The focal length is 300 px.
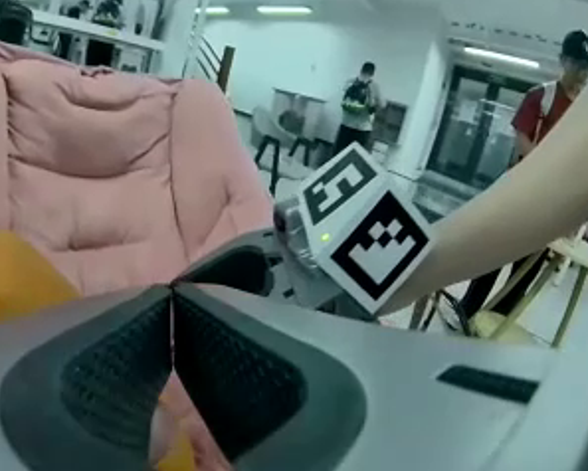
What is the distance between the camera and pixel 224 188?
0.61 metres

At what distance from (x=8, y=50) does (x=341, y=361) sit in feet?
2.10

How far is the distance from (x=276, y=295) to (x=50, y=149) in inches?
18.45

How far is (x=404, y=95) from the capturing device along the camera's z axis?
4222mm

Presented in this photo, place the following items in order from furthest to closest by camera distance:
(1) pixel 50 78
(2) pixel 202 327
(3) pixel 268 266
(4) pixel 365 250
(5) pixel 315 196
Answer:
1. (1) pixel 50 78
2. (3) pixel 268 266
3. (5) pixel 315 196
4. (4) pixel 365 250
5. (2) pixel 202 327

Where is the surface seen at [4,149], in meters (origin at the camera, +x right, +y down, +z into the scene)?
(-0.448, -0.107, 0.314)

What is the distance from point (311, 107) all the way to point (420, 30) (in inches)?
79.27

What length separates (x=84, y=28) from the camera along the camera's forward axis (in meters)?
0.98

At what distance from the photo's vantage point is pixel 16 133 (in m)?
0.33

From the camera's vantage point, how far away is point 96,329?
0.07 metres

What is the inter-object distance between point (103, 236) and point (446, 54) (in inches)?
233.78

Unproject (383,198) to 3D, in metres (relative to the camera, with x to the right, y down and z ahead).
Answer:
(0.050, -0.019, 0.179)

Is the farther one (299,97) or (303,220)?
(299,97)

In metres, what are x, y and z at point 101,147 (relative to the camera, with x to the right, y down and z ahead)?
(-0.353, -0.151, 0.465)

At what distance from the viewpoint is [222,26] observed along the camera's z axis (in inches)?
182.93

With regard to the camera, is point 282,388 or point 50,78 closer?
point 282,388

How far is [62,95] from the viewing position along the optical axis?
373 mm

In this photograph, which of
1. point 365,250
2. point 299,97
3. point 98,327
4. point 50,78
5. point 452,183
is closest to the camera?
point 98,327

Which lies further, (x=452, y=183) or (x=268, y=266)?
(x=452, y=183)

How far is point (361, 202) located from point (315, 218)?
3.3 centimetres

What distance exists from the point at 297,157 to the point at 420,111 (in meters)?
3.13

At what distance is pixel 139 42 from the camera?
1.27 metres

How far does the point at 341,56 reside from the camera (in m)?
4.40
